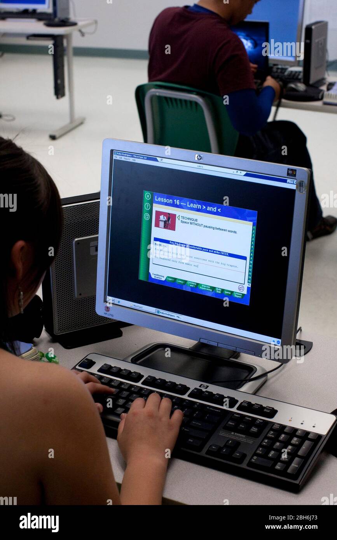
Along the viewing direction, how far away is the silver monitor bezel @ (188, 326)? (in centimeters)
It's 175.7 cm away.
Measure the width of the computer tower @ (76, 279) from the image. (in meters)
Maybe 0.100 m.
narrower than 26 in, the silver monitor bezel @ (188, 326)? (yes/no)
yes
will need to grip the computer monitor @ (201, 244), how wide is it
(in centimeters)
34.8 cm
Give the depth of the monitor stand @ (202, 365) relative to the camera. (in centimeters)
181.1 cm, roughly.
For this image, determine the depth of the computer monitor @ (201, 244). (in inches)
67.1 in, roughly.
